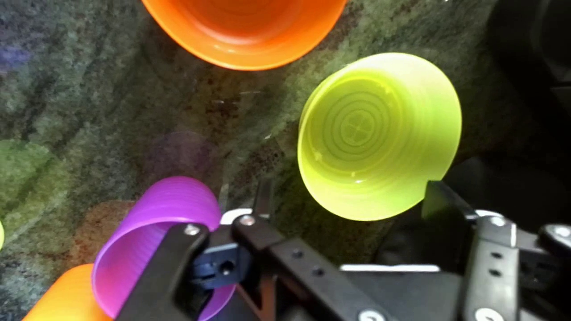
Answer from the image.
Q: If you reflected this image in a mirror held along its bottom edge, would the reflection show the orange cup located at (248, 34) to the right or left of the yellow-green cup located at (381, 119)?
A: Left
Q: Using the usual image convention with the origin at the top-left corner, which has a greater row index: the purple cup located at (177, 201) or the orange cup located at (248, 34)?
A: The purple cup
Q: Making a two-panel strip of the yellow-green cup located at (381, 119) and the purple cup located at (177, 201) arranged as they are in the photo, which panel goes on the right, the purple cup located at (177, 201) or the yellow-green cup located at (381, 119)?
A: The yellow-green cup
